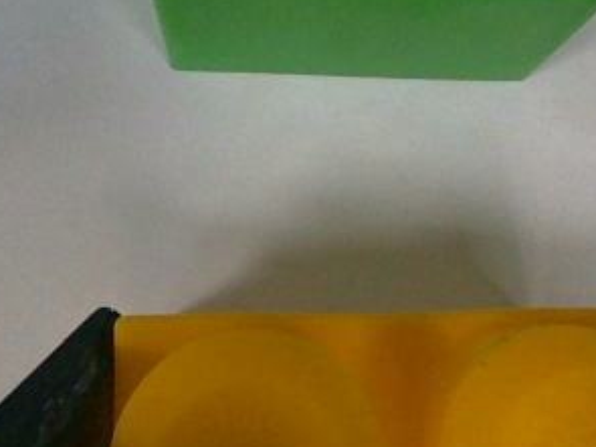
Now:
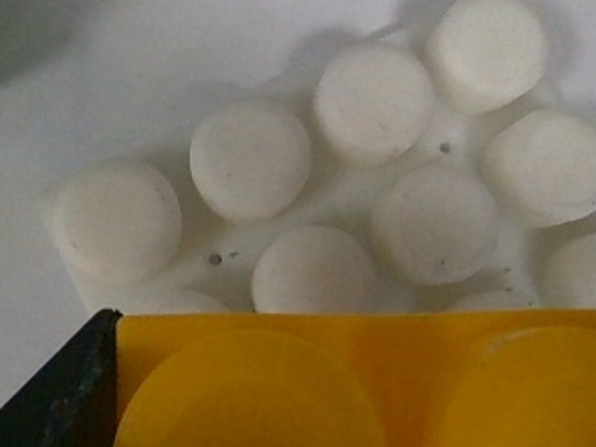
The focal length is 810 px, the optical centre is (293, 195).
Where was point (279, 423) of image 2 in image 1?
moved
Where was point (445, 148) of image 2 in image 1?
out of view
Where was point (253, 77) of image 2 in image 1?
out of view
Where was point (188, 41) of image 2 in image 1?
out of view
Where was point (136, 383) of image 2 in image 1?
on the gripper
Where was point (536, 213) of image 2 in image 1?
out of view
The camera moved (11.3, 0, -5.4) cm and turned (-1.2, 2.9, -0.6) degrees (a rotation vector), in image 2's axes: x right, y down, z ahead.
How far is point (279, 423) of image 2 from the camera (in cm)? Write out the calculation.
Same point in image 1: it moved, so can't triangulate
Depth by eye ~ 7.5 cm
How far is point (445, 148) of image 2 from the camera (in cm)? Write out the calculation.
Same point in image 1: out of view, so can't triangulate
Depth by eye ~ 20.6 cm
